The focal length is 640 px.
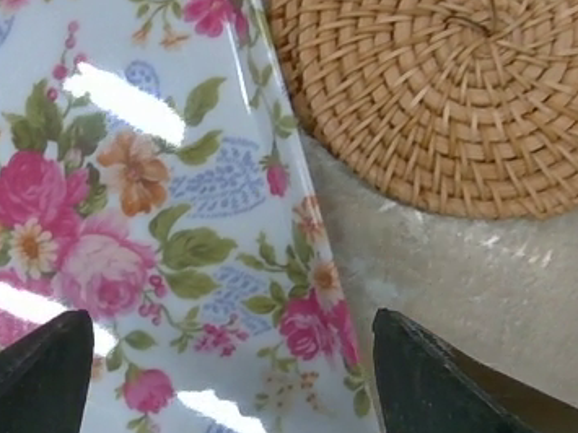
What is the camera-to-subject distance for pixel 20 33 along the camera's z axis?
191mm

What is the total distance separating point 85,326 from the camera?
0.14 m

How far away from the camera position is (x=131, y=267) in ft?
0.62

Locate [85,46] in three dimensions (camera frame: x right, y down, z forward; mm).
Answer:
(-61, -51, 190)

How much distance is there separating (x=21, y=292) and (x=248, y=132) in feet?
0.28

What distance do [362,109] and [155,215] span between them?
67 millimetres

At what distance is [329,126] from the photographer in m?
0.18

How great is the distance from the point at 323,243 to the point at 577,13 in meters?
0.09

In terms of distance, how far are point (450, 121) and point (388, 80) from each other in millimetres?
19

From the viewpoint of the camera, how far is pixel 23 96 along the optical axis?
19.1 centimetres

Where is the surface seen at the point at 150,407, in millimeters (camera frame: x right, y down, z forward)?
(-42, 58, 190)

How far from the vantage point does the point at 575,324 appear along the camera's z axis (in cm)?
18.4

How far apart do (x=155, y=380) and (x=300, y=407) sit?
4.4 cm

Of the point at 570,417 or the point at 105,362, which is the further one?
the point at 105,362

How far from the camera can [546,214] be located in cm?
17.3

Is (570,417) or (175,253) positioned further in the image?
(175,253)

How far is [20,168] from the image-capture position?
19.2 centimetres

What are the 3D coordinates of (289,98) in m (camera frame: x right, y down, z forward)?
(0.000, -0.033, 0.185)

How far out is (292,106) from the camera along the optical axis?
18.6 cm

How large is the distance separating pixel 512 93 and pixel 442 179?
0.092 feet
